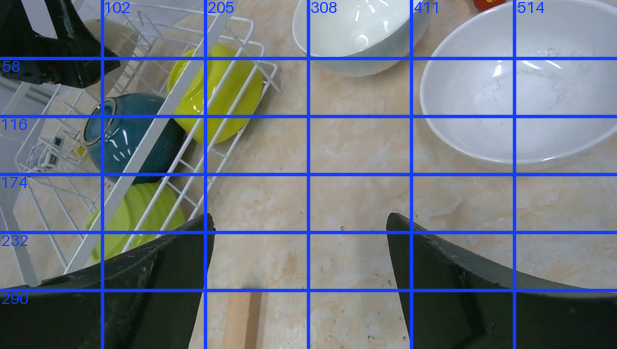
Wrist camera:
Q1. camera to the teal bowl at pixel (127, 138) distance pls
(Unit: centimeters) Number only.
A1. 33.3

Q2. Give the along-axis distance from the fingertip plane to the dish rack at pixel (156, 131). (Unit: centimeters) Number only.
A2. 10.7

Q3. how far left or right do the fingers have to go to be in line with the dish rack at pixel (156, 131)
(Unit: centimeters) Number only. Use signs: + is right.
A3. -11.6

